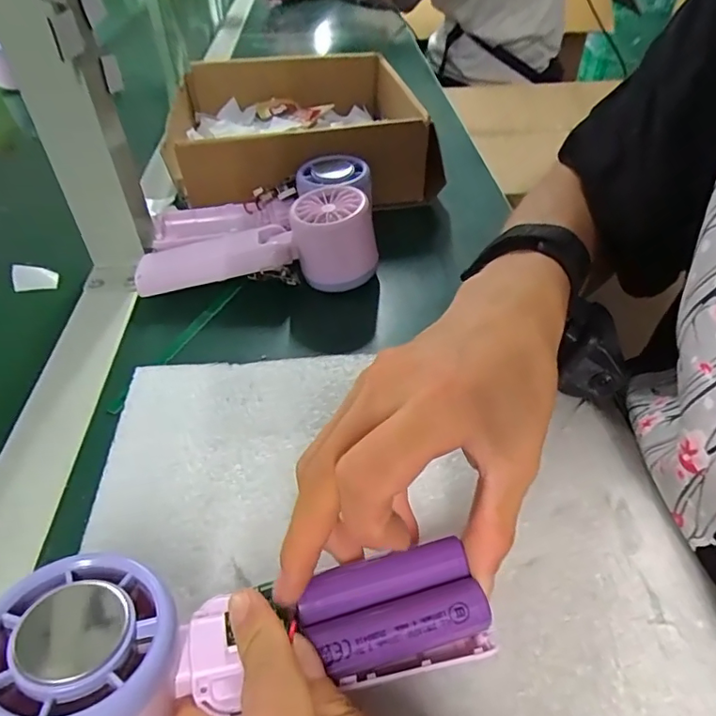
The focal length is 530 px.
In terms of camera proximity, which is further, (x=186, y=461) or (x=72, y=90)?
(x=72, y=90)

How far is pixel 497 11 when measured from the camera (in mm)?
1056

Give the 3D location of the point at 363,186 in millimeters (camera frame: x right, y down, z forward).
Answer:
(4, -127, 390)

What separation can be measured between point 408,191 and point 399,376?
29.9 cm

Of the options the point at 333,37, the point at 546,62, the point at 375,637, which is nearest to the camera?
the point at 375,637

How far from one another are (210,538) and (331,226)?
200mm

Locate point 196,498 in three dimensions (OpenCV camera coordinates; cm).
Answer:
(-7.6, 6.6, 24.9)

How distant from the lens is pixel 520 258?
0.849 feet

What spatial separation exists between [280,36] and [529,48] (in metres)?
0.554

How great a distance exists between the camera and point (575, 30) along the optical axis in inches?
52.92

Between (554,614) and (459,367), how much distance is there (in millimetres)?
114

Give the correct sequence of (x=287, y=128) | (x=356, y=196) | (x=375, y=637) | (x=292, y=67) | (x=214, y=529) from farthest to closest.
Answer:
(x=292, y=67)
(x=287, y=128)
(x=356, y=196)
(x=214, y=529)
(x=375, y=637)

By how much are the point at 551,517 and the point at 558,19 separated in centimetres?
119.3

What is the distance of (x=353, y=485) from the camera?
0.154m

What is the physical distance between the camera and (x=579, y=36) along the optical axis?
4.633 feet

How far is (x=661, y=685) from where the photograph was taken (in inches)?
7.40

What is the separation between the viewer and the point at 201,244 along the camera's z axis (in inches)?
14.61

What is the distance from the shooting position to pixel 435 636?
0.596 ft

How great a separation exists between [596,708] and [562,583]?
4.4cm

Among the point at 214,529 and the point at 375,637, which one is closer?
the point at 375,637

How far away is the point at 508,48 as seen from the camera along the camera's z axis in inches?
43.65

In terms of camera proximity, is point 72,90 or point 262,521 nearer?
point 262,521

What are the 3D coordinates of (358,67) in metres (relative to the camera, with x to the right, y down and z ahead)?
(0.001, -0.326, 0.591)
